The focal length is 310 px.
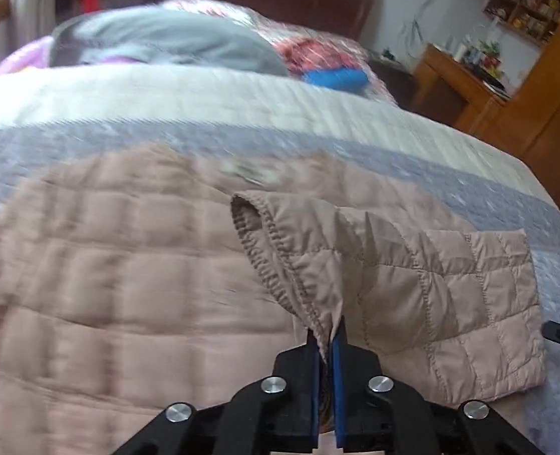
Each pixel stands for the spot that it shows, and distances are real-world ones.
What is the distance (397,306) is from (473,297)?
3.27 inches

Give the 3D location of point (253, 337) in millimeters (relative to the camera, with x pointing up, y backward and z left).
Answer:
(-71, -190, 18)

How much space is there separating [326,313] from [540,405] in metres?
0.31

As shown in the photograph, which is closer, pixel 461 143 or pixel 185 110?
pixel 185 110

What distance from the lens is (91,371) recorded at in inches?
5.69

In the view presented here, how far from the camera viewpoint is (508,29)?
5.597 ft

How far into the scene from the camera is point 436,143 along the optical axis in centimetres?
49.4

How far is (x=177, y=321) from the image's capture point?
184 millimetres

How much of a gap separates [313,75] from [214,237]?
128.6 cm

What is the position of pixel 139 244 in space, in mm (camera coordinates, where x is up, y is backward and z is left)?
(-11, -211, 104)

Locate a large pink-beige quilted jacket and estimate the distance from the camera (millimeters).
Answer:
[124, 285], 189 millimeters

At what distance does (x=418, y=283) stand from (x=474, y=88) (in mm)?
2259

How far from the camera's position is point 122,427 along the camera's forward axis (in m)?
0.13

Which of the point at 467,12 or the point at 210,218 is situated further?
the point at 467,12

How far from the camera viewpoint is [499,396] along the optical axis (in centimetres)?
17.0

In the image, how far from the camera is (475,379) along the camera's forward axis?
17.0 cm

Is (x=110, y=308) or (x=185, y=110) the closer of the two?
(x=110, y=308)

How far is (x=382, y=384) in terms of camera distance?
2.84 inches

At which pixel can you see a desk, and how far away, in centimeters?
[458,84], 187.5 centimeters
